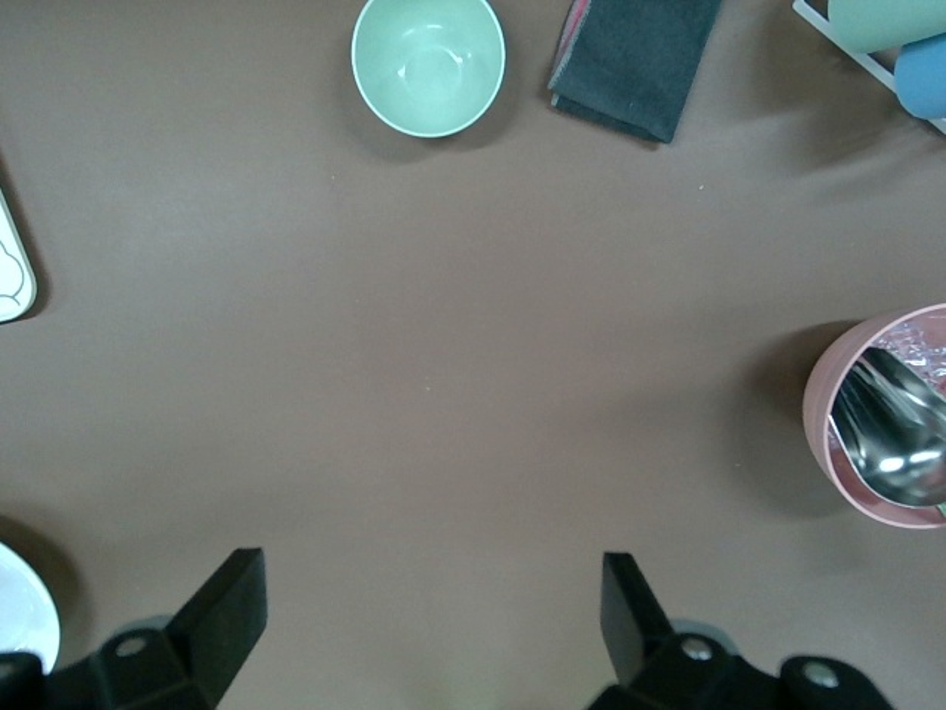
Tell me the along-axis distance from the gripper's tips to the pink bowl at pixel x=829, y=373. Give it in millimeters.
about 320mm
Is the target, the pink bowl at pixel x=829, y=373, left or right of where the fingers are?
right
